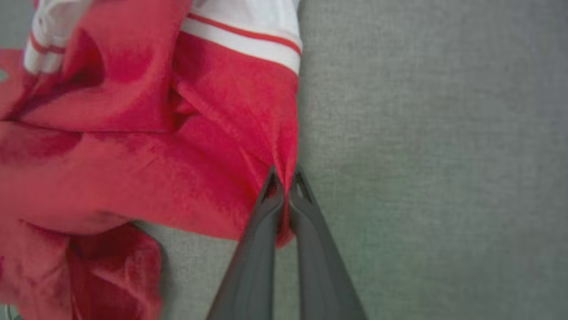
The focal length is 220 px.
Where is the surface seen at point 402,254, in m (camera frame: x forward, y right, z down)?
(0.104, 0.058, 0.047)

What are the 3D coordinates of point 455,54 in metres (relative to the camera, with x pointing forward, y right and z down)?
(0.106, 0.087, -0.052)

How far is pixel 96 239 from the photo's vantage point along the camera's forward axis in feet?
0.400

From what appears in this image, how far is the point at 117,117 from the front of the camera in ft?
0.366

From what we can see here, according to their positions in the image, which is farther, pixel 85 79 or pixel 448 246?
pixel 85 79

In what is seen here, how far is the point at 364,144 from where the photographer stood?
0.108 m

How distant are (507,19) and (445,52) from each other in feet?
0.133

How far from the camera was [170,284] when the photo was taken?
0.394 feet

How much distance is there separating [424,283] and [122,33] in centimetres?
19.6

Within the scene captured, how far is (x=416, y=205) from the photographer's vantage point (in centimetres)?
10.4

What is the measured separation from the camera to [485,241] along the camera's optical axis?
9.9 cm

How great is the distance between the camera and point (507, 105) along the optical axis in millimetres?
101

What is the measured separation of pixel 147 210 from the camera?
109 millimetres

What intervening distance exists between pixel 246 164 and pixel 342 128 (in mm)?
52

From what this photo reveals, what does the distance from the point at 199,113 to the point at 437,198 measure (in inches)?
5.03

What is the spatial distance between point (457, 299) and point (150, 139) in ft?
0.576

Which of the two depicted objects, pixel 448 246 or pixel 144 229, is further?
pixel 144 229

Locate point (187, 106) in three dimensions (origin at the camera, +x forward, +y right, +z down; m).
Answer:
(0.115, -0.051, -0.027)

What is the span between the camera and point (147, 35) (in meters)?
0.106

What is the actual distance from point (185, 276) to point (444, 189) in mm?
142
